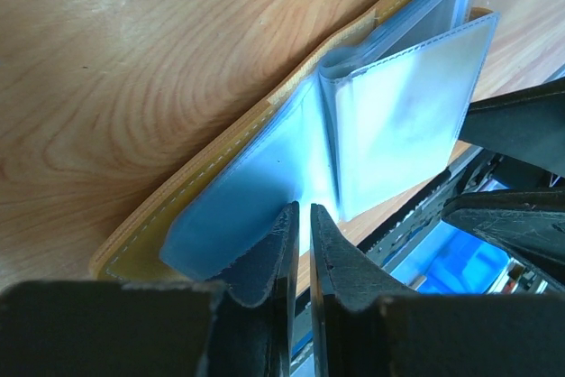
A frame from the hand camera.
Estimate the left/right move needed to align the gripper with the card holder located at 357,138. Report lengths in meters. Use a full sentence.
With respect to the gripper tips, the lateral displacement of the card holder located at 357,138 is 0.018 metres to the right.
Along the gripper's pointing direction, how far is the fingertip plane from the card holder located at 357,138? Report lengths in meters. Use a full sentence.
Along the gripper's pointing direction, the card holder located at 357,138 lies ahead of the fingertips by 0.009 metres.
